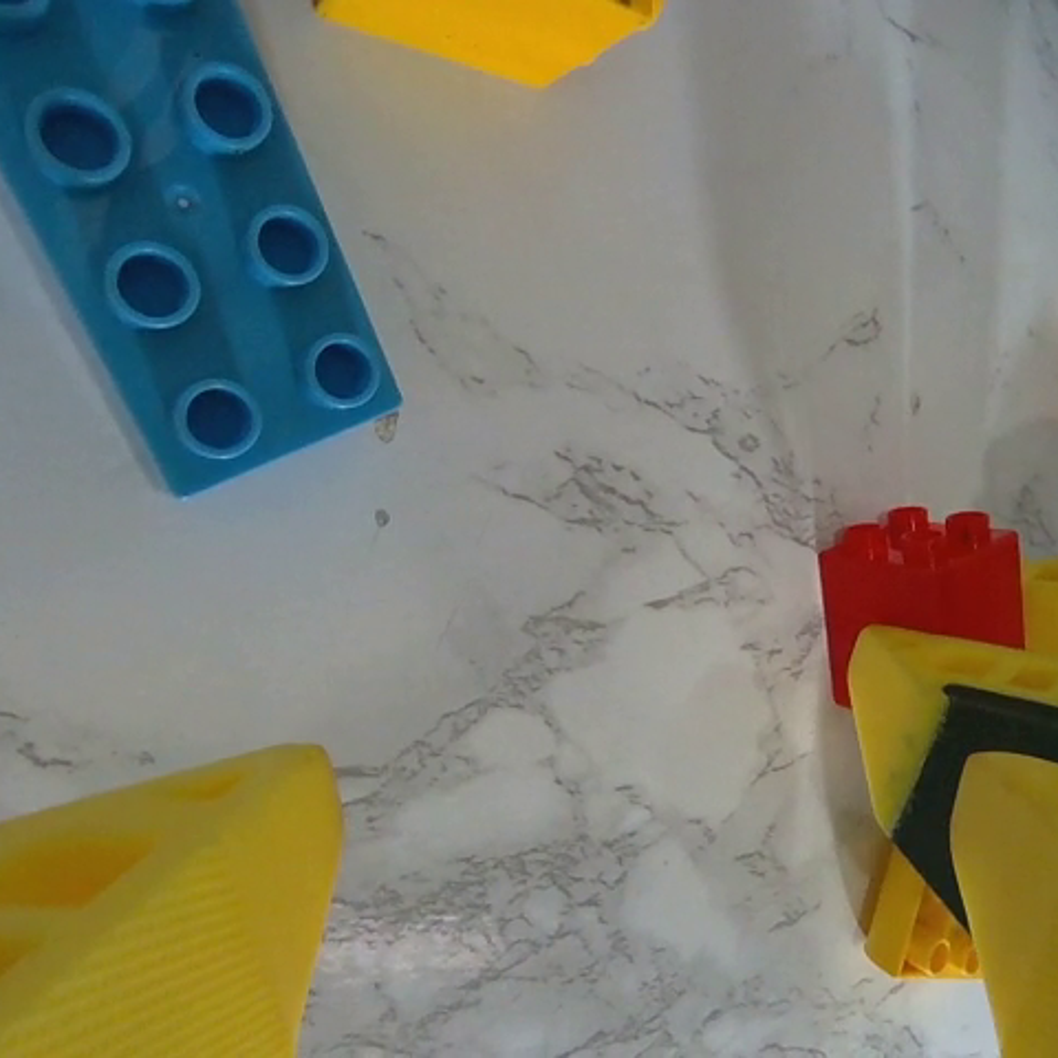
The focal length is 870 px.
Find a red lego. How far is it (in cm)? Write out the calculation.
Pixel: (918, 574)
Edges: (824, 612), (1021, 590)
Size in pixels = √((1021 − 824)² + (612 − 590)²) = 198 px
Real size ≈ 4.4 cm
Depth = focal length × real size / size in pixels = 870 × 4.4 / 198 = 19.3 cm
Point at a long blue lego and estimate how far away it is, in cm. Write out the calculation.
Pixel: (128, 120)
Edges: (47, 255), (296, 149)
Size in pixels = √((296 − 47)² + (255 − 149)²) = 271 px
Real size ≈ 3.1 cm
Depth = focal length × real size / size in pixels = 870 × 3.1 / 271 = 10.0 cm
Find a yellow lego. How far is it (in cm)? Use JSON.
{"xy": [521, 42], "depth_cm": 12.9}
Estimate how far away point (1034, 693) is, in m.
0.152
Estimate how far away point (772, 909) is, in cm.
20.1
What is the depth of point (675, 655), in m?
0.176
